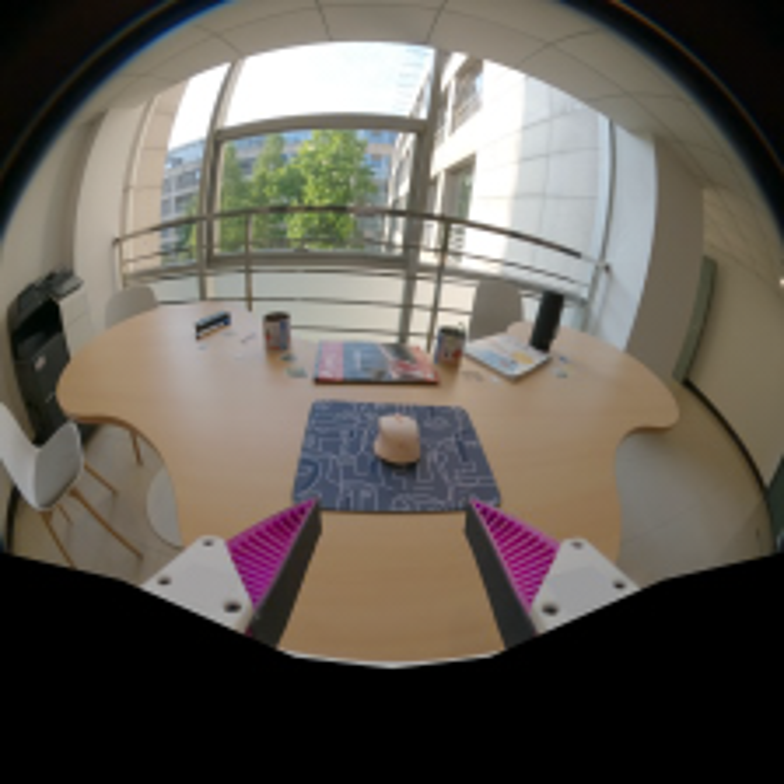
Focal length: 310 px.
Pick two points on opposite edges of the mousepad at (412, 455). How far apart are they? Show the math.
Real size ≈ 30.0 cm
Endpoints: (302, 455), (484, 455)
Size in pixels = 484 - 302 = 182 px
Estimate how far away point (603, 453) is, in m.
0.53
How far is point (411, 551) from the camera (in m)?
0.34
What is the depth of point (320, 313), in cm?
212.0
